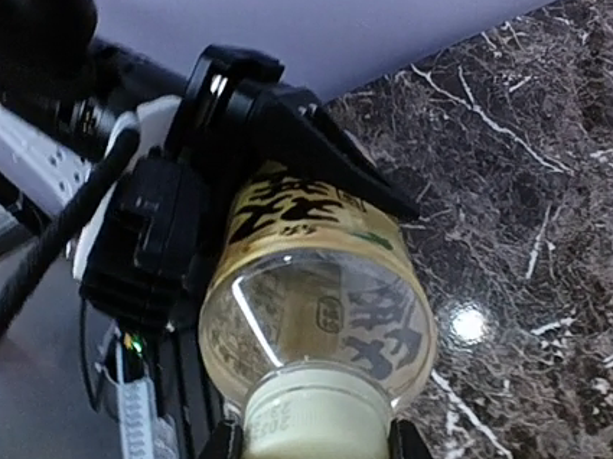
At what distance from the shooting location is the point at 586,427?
13.13 inches

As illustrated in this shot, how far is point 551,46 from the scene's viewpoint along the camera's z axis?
57.5cm

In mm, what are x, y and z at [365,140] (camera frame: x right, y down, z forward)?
(74, -110, 607)

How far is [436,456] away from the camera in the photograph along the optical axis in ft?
1.218

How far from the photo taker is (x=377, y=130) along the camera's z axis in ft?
1.998

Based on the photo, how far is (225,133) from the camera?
0.171m

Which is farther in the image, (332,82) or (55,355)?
(332,82)

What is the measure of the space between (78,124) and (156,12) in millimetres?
443

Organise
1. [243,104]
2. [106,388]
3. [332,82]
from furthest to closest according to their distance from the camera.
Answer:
[332,82]
[106,388]
[243,104]

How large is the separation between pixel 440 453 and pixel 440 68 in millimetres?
484

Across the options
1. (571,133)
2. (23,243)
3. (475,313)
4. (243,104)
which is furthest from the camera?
(23,243)

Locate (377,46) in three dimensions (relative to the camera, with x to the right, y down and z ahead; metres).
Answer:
(0.102, -0.263, 0.677)

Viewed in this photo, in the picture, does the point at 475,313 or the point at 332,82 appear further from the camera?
the point at 332,82

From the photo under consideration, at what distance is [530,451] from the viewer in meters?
0.343

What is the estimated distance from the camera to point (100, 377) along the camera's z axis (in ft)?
1.772

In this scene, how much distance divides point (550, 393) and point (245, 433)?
0.358m

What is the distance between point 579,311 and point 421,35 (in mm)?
468

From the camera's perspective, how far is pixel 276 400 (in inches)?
3.60

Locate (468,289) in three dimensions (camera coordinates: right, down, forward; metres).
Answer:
(0.151, 0.057, 0.446)

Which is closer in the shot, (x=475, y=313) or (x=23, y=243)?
(x=475, y=313)

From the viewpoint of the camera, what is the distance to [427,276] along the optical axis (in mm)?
470

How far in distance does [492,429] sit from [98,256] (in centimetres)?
36.3

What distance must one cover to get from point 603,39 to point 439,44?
0.821 ft
